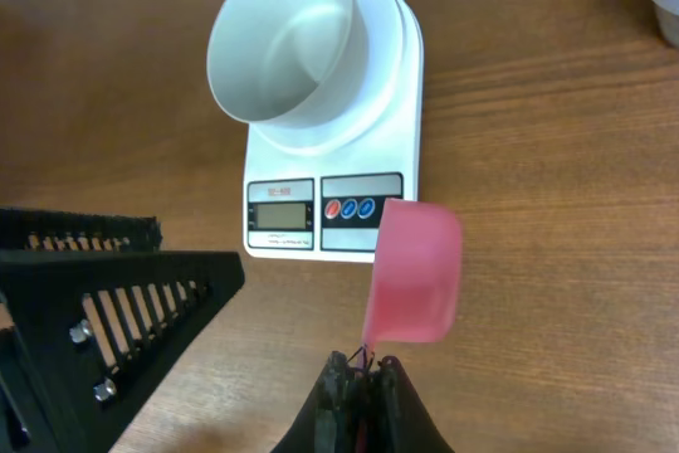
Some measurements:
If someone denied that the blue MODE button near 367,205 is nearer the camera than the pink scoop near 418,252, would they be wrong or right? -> right
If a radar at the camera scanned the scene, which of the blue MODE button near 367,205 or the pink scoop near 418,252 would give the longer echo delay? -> the blue MODE button
